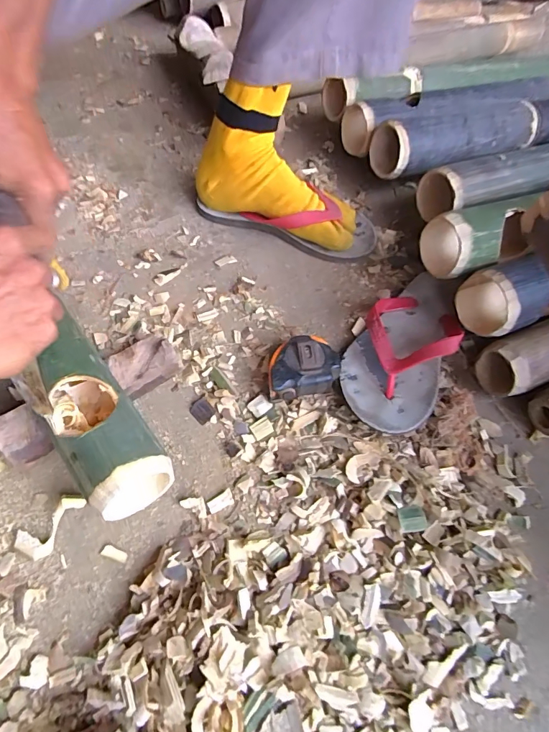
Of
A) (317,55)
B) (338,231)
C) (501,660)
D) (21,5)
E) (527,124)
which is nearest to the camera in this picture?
(21,5)

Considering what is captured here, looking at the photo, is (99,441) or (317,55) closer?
(99,441)

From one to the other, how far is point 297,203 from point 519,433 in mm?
351

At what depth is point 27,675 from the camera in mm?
286

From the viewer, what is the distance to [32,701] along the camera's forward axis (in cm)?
28.2

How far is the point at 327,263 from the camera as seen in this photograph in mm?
526

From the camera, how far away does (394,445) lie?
39.1 centimetres

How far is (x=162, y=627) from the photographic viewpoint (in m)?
0.297

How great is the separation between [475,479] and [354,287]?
253mm

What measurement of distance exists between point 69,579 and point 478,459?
360 millimetres

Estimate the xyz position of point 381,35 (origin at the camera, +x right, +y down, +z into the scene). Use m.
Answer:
(0.109, -0.334, 0.422)

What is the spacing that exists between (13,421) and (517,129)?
0.724 metres

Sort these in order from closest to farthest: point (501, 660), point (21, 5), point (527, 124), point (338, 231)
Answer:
point (21, 5) → point (501, 660) → point (338, 231) → point (527, 124)

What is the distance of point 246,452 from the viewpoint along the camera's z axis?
0.386m

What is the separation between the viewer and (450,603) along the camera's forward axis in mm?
328

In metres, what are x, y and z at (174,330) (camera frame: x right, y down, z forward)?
(-0.107, -0.038, 0.450)

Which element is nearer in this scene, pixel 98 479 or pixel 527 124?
pixel 98 479

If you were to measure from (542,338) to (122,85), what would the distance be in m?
0.746

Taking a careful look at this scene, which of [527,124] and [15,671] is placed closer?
[15,671]

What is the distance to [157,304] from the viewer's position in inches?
18.44

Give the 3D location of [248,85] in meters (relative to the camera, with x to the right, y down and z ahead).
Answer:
(-0.027, -0.293, 0.437)

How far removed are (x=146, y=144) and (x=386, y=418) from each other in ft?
1.777

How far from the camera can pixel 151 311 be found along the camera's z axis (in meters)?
0.461
